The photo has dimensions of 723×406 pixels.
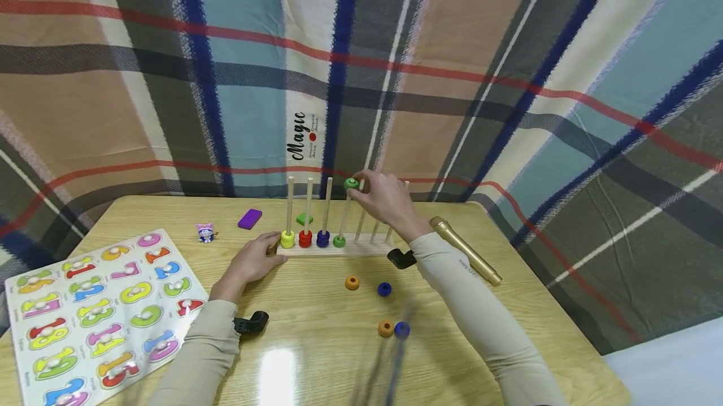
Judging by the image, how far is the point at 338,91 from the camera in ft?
1.776

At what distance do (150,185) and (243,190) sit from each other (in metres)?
0.220

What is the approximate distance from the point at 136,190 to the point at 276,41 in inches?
21.02

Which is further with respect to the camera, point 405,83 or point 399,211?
point 405,83

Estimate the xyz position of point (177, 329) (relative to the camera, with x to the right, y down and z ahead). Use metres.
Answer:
(-0.303, 0.222, 0.424)

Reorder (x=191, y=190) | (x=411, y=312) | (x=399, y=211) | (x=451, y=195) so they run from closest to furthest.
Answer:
(x=399, y=211) → (x=411, y=312) → (x=191, y=190) → (x=451, y=195)

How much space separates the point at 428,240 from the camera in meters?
0.398

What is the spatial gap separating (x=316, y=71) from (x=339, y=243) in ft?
1.306

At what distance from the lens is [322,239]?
60.3cm

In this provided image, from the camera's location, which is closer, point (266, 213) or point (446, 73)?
point (446, 73)

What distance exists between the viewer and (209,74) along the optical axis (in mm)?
498

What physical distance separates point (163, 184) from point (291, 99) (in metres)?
0.403

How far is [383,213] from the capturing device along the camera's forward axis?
41.5 centimetres

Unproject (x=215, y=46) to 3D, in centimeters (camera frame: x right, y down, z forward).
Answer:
(-26.9, -30.8, 47.3)

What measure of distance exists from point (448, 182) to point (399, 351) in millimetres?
518

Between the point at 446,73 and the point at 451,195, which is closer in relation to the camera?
the point at 446,73

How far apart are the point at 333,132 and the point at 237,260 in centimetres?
36.5

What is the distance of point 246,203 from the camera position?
685mm

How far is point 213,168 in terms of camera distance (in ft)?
2.101

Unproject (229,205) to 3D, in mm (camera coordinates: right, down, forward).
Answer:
(-348, 6, 673)

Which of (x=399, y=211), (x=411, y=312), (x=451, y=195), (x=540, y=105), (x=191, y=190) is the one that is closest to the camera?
(x=399, y=211)

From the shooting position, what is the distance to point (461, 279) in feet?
1.199

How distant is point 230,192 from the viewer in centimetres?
69.9
